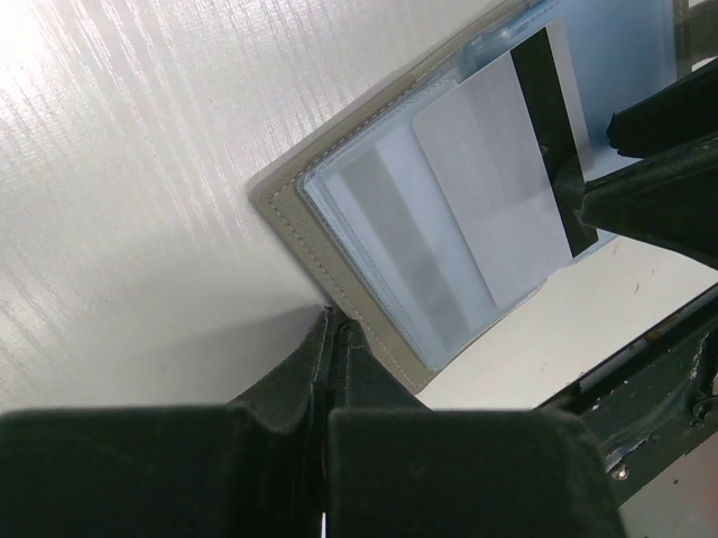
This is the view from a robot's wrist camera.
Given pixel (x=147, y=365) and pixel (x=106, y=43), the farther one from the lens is pixel (x=147, y=365).
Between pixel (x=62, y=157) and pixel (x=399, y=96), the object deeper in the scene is pixel (x=399, y=96).
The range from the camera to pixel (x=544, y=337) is 20.7 centimetres.
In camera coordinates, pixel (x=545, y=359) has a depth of 21.4 centimetres.
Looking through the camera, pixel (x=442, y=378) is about 18.7 centimetres away.
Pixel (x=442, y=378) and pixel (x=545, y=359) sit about 6.2 centimetres from each other.
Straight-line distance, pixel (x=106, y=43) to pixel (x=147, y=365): 8.6 centimetres.
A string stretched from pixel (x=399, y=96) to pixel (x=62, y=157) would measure 9.1 centimetres.
